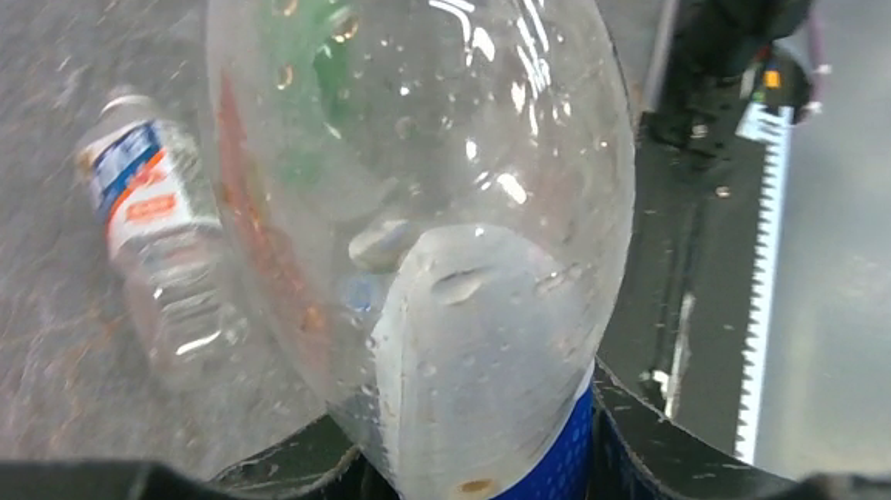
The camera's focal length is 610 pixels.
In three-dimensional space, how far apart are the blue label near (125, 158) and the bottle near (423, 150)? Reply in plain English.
About 34.8 centimeters, straight-line.
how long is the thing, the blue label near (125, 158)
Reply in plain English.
I'd say 5.3 centimeters.
